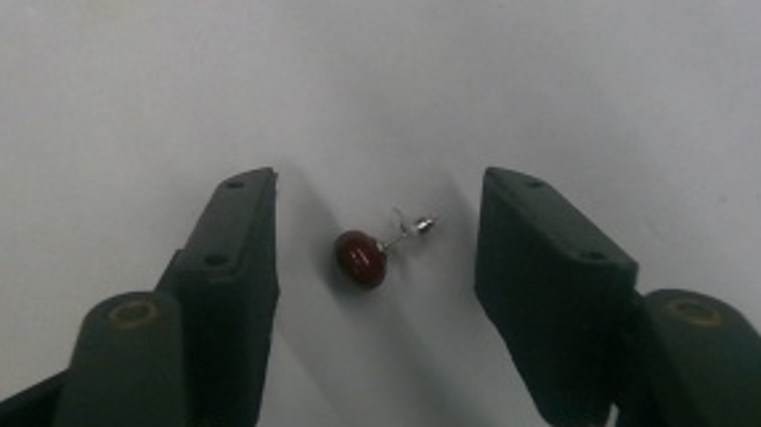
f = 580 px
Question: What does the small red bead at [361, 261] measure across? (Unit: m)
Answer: 0.011

